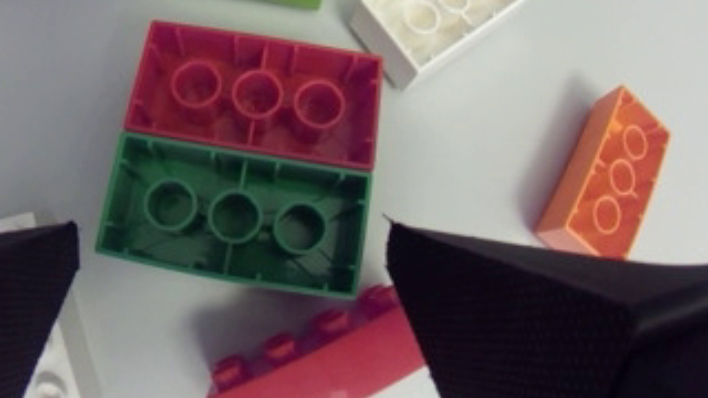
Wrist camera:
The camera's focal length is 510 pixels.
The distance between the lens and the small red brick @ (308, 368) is one hundred twenty-five millimetres.
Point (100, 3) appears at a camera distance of one hundred fifty-eight millimetres.
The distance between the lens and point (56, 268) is ninety-one millimetres.
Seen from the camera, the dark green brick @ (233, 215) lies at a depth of one hundred twenty-two millimetres.
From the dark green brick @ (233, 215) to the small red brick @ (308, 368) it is forty-four millimetres.
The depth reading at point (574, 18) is one hundred ninety-eight millimetres.
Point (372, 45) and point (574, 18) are one hundred one millimetres apart.
